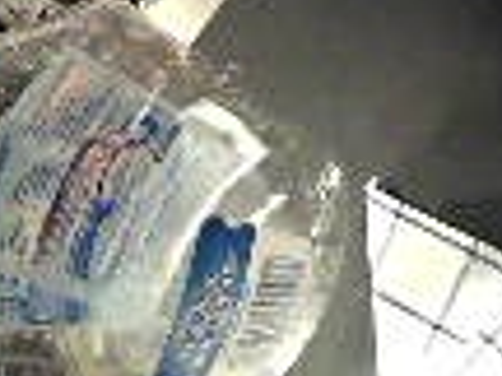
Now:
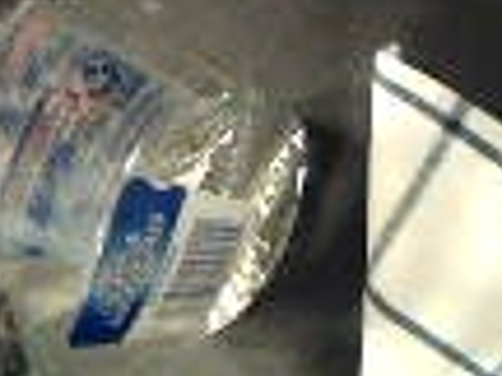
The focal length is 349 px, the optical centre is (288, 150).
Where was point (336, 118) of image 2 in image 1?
[351, 213]
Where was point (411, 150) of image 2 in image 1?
[383, 226]
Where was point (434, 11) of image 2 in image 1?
[395, 154]
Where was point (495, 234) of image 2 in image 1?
[422, 257]
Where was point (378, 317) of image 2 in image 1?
[379, 301]
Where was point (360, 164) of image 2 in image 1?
[364, 235]
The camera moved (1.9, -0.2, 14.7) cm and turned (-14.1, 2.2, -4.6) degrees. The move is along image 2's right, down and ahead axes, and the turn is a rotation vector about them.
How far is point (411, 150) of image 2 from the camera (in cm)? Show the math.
Match in image 1: (383, 226)
Lens distortion: small
Corrected for the turn = (383, 226) rotated by (14.1, -2.2, 4.6) degrees = (364, 145)
Disparity in x = 364 − 411 = -47 px
Pixels from centre = 364 − 288 = 76 px
Depth = (focal length × move right − pixels from centre × move ahead) / disparity = (349 × 1.9 − 76 × 14.7) / (-47) = (663.1 − 1117.2) / (-47) = -454.1 / (-47) = 9.7 cm
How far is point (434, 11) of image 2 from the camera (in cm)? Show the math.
Match in image 1: (395, 154)
Lens distortion: too large to triangulate
Estimated depth ≈ 13.2 cm
